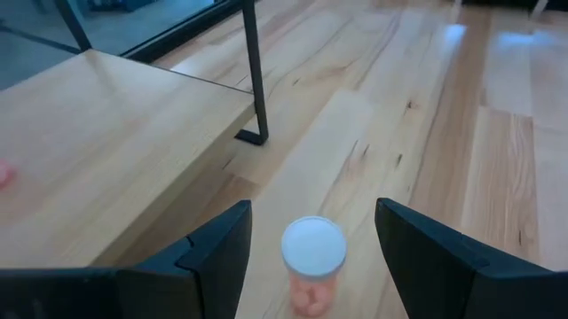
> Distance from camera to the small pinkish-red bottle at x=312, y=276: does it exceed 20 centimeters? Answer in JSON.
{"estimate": false}
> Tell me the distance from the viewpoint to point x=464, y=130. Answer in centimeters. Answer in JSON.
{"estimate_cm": 24.9}
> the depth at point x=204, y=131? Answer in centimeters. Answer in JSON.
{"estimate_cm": 18.9}
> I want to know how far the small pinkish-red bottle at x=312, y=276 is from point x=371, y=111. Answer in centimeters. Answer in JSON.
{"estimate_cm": 20.1}
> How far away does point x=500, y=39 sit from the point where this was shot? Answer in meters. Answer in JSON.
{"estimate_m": 0.365}
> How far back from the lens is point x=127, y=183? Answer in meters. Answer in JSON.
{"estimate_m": 0.160}
